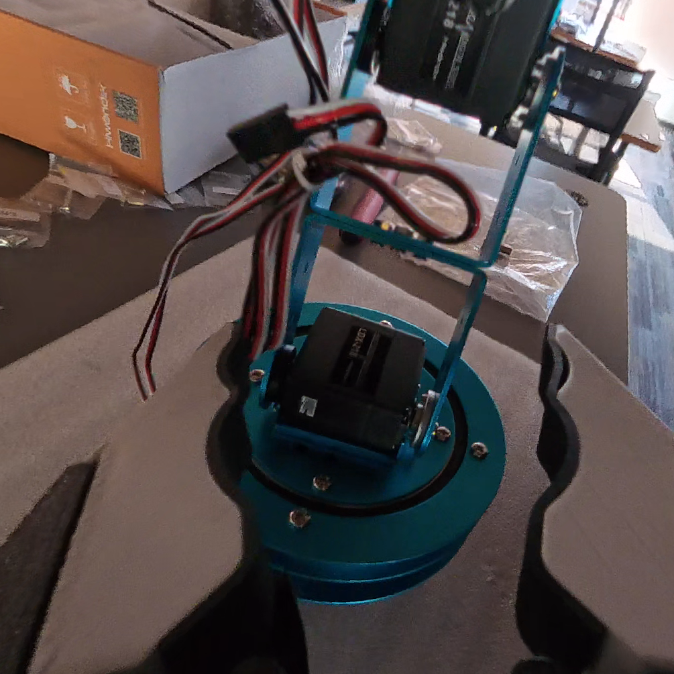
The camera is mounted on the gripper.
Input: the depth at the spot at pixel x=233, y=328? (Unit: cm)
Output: 12.9 cm.
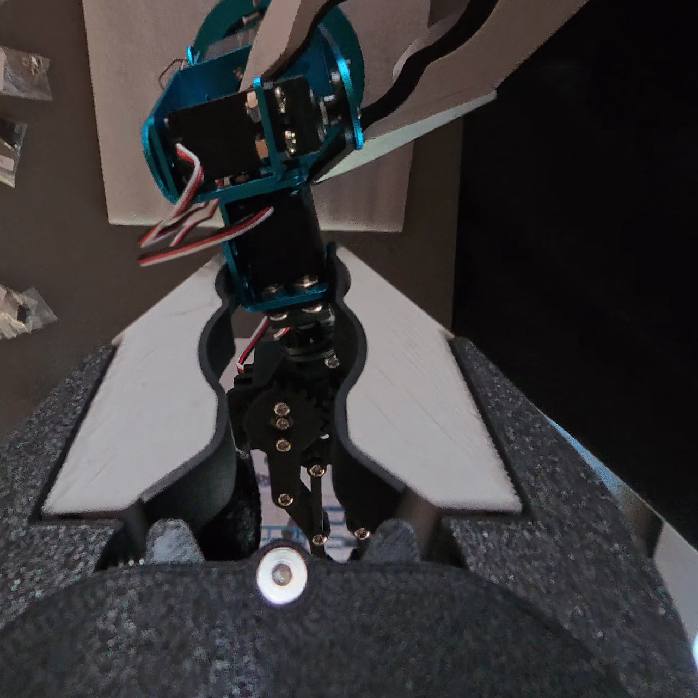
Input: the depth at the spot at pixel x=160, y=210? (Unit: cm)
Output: 38.1 cm.
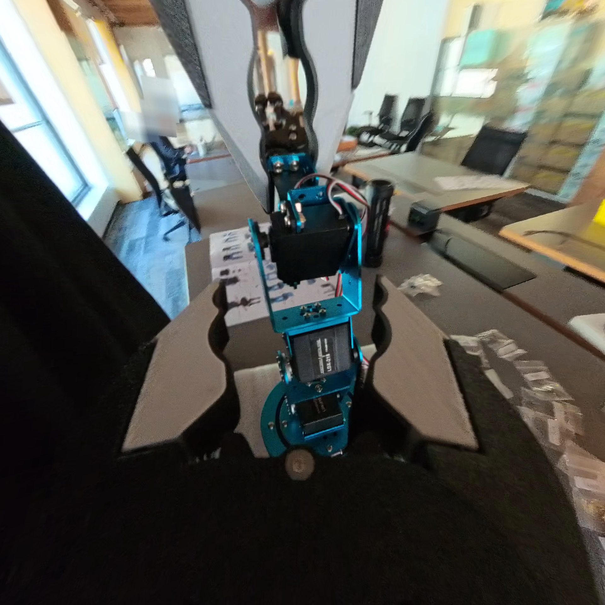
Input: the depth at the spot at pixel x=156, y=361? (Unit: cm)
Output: 8.0 cm.
